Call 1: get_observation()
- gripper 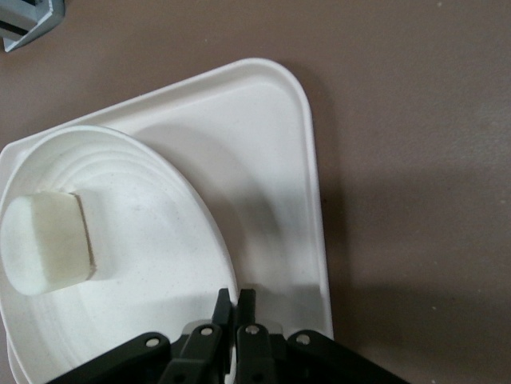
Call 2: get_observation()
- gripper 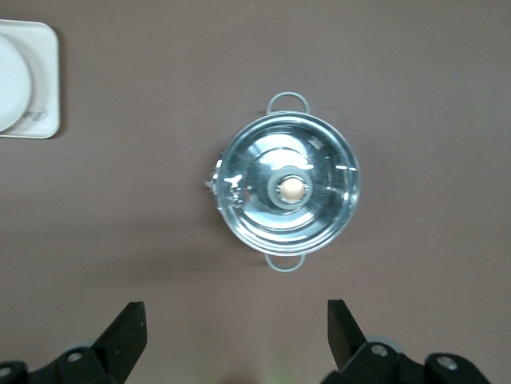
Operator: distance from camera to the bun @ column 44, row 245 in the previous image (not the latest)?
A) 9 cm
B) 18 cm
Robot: B
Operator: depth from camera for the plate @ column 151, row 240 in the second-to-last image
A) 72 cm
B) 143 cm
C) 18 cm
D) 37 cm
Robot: C
